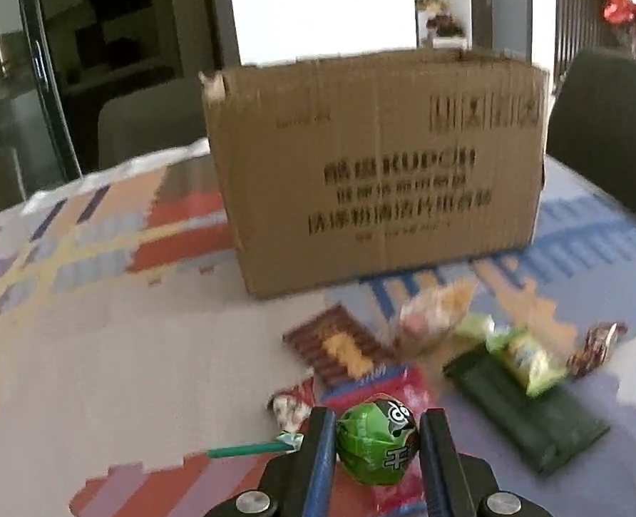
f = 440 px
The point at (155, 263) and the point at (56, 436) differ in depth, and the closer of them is the point at (56, 436).
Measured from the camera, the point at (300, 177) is 27 centimetres away.
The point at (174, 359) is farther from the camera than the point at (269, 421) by 5 centimetres.
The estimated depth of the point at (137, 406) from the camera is 25 centimetres.
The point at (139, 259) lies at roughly 41 centimetres from the camera.
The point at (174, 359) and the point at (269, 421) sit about 9 centimetres from each other.
